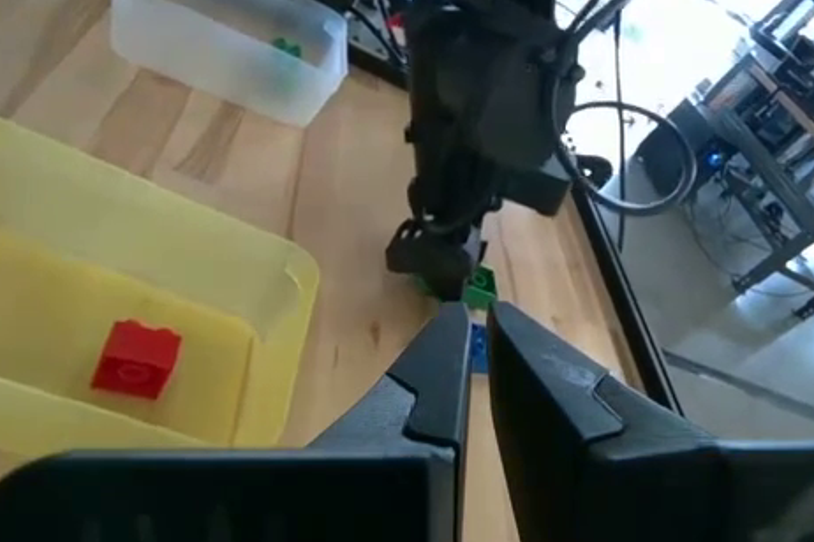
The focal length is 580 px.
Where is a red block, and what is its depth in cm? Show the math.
Position in the image: (140, 351)
Edge pixels: (103, 351), (171, 369)
Apparent size = √((171 − 103)² + (369 − 351)²) = 70 px
Actual size ≈ 3.1 cm
Depth = focal length × actual size / apparent size = 580 × 3.1 / 70 = 25.7 cm
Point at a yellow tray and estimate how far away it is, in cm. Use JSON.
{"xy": [37, 247], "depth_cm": 30.9}
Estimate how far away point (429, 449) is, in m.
0.057
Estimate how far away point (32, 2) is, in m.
0.440
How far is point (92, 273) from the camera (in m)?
0.317
